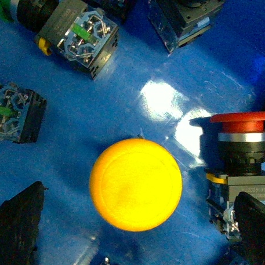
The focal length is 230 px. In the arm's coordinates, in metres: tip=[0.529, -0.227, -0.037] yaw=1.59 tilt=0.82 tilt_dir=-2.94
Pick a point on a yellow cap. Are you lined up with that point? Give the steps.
Yellow cap: pixel (135, 183)
Spot straight below the gripper: (137, 191)
Gap right in the picture ≈ 0.000 m
Gap up in the picture ≈ 0.002 m
Picture right, in the arm's axes = (cos(yaw), sin(yaw)) = (cos(1.59), sin(1.59)) = (-0.019, 1.000)
Picture up, in the arm's axes = (-sin(yaw), cos(yaw)) = (-1.000, -0.019)
Move = gap right × picture right + gap up × picture up = 0.000 × (-0.019, 1.000) + 0.002 × (-1.000, -0.019) = (-0.002, 0.000) m
Goal = tip + move = (0.529, -0.227) + (-0.002, 0.000) = (0.527, -0.227) m
Length of the move = √((-0.002)² + 0.000²) = 0.002 m
Lined up (within 0.02 m)? 0.002 < 0.02, so yes
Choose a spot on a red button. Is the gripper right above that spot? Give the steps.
Red button: pixel (243, 124)
Spot straight below the gripper: (137, 191)
Gap right in the picture ≈ 0.059 m
Gap up in the picture ≈ 0.040 m
Picture right, in the arm's axes = (cos(yaw), sin(yaw)) = (cos(1.59), sin(1.59)) = (-0.019, 1.000)
Picture up, in the arm's axes = (-sin(yaw), cos(yaw)) = (-1.000, -0.019)
Move = gap right × picture right + gap up × picture up = 0.059 × (-0.019, 1.000) + 0.040 × (-1.000, -0.019) = (-0.041, 0.058) m
Goal = tip + move = (0.529, -0.227) + (-0.041, 0.058) = (0.488, -0.169) m
Length of the move = √((-0.041)² + 0.058²) = 0.071 m
Lined up (within 0.02 m)? 0.071 ≥ 0.02, so no
